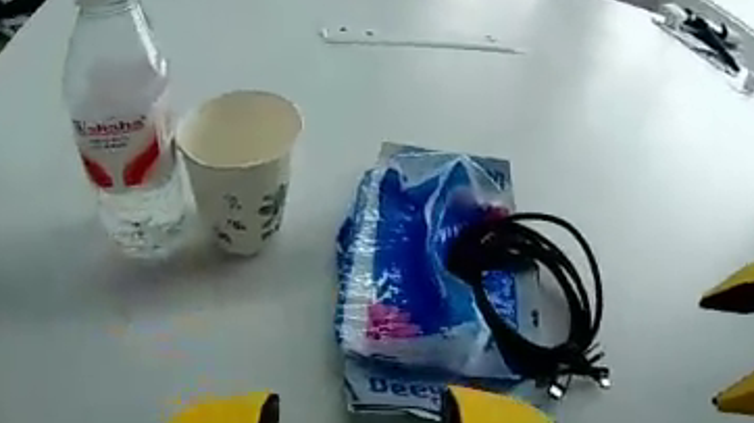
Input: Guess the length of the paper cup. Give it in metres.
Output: 0.09 m
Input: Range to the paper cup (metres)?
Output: 0.25 m
